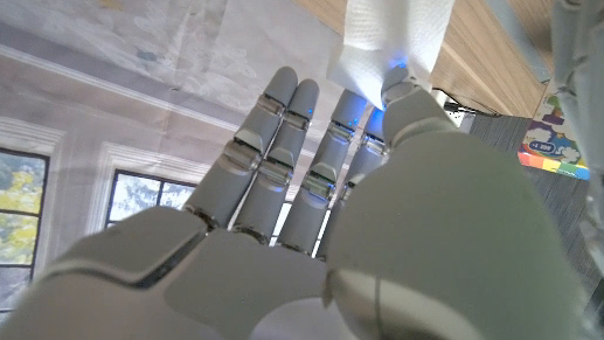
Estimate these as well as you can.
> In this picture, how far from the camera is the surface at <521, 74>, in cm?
Around 40.1 cm.
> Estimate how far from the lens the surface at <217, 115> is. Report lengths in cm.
Around 39.7 cm.
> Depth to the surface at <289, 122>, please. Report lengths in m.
Around 0.127 m.
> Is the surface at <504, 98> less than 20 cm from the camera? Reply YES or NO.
NO.
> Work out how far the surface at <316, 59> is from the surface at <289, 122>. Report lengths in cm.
Around 38.7 cm.
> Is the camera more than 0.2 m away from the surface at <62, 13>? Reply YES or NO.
YES.
